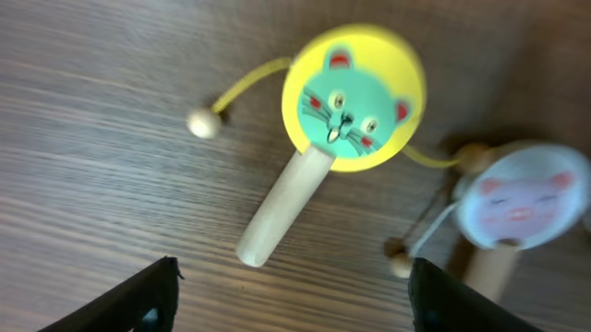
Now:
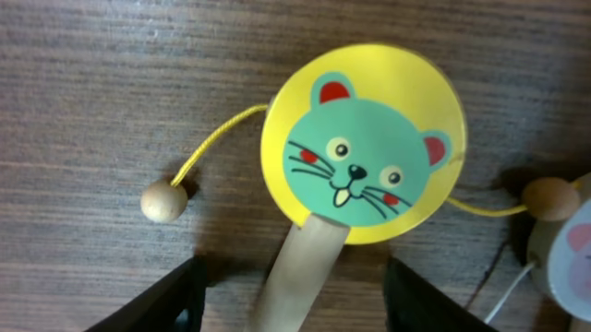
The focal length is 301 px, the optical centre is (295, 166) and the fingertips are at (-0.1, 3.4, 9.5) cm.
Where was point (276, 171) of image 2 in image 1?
[291, 110]
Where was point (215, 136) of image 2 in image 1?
[248, 78]
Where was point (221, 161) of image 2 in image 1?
[248, 99]
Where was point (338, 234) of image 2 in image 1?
[326, 161]
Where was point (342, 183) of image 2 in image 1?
[335, 125]
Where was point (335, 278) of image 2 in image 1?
[318, 199]
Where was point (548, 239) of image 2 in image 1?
[466, 185]
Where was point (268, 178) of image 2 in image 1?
[284, 115]
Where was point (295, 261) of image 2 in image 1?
[293, 177]
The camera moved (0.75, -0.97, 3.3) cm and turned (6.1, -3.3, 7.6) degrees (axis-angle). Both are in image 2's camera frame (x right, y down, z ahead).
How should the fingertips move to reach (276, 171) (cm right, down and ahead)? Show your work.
Same point in image 1: (291, 110)
Lens distortion: small
With the camera's turn undone = (291, 110) rotated by (-6.1, 3.3, -7.6) degrees = (303, 142)
Parallax in y = 142 − 171 = -29 px
Pixels from centre = 142 − 166 = -24 px
Depth = (focal length × move down − pixels from centre × move ahead) / parallax = (301 × (-0.97) − (-24) × 3.3) / (-29) = (-291.97 − (-79.2)) / (-29) = -212.77 / (-29) = 7.3 cm
Right of the camera = (x − centre x) × depth / focal length = (276 − 295) × 7.3 / 301 = -0.5 cm
Down from the camera = (y − centre y) × depth / focal length = (171 − 166) × 7.3 / 301 = 0.1 cm
From the fingertips = (right, down, depth) − fingertips = (-0.5, 0.1, 7.3) − (-0.1, 3.4, 9.5) = (-0.4, -3.3, -2.2) cm
Between the fingers? no
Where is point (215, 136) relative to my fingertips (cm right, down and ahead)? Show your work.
Same point in image 1: (248, 78)
Lens distortion: small
With the camera's turn undone = (248, 78) rotated by (-6.1, 3.3, -7.6) degrees = (258, 118)
Parallax in x = 258 − 215 = 43 px
Pixels from centre = 258 − 295 = -37 px
Depth = (focal length × move right − pixels from centre × move ahead) / parallax = (301 × 0.75 − (-37) × 3.3) / 43 = (225.75 − (-122.1)) / 43 = 347.85 / 43 = 8.1 cm
Right of the camera = (x − centre x) × depth / focal length = (215 − 295) × 8.1 / 301 = -2.2 cm
Down from the camera = (y − centre y) × depth / focal length = (136 − 166) × 8.1 / 301 = -0.8 cm
From the fingertips = (right, down, depth) − fingertips = (-2.2, -0.8, 8.1) − (-0.1, 3.4, 9.5) = (-2.1, -4.2, -1.4) cm
Between the fingers? no
